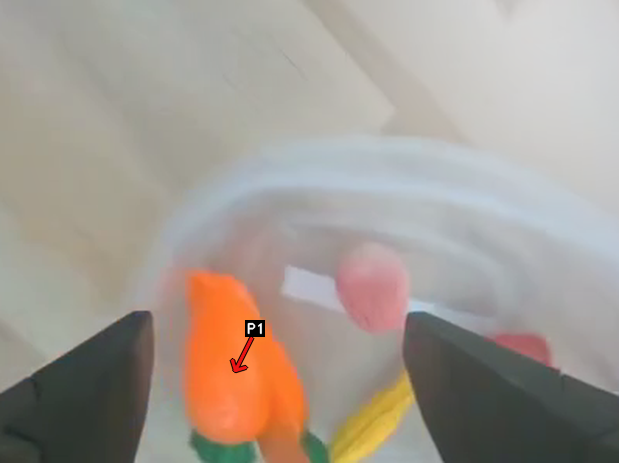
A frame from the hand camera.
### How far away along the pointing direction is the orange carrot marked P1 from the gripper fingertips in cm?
4.4 centimeters

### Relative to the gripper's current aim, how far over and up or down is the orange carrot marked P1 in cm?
1.4 centimeters left, then 3.8 centimeters down

